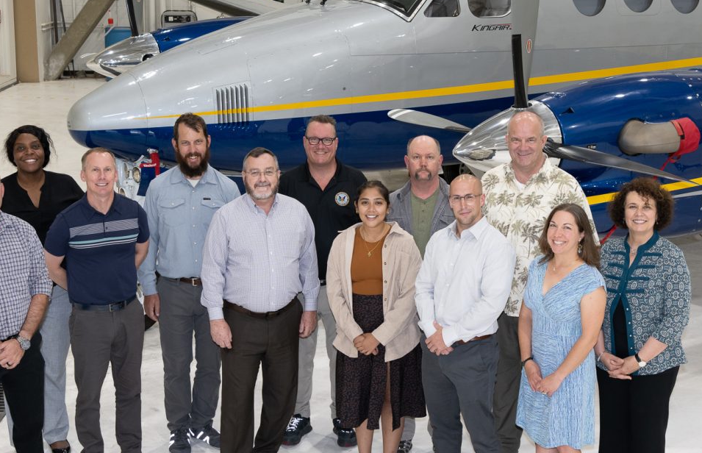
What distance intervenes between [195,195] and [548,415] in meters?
2.25

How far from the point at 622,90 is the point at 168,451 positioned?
13.1ft

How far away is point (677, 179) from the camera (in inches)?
295

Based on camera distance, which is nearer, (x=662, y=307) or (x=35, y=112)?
(x=662, y=307)

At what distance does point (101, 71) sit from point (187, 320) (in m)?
6.84

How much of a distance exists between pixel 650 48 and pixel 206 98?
14.7ft

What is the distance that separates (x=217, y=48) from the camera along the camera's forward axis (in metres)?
9.13

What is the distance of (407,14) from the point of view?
9.45 m

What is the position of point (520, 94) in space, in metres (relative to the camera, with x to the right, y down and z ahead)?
(1.30, -1.01, 8.04)

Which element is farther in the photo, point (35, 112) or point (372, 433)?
point (35, 112)

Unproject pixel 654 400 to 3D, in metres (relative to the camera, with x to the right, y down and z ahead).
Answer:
(1.47, 0.84, 5.09)

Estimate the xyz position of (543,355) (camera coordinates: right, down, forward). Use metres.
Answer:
(0.91, 0.61, 4.97)

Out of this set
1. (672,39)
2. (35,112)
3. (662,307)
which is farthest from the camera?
(35,112)

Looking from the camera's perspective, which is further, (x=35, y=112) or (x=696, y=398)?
(x=35, y=112)

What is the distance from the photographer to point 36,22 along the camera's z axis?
20309mm

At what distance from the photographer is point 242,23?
1001cm

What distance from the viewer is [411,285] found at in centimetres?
531

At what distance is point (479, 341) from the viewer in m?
5.08

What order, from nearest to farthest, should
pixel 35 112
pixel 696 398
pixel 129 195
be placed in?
pixel 696 398, pixel 129 195, pixel 35 112

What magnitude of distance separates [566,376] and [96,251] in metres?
2.46

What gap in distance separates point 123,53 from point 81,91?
26.3 feet

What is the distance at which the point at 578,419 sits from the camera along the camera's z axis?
497cm

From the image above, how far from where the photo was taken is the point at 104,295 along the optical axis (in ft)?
17.8
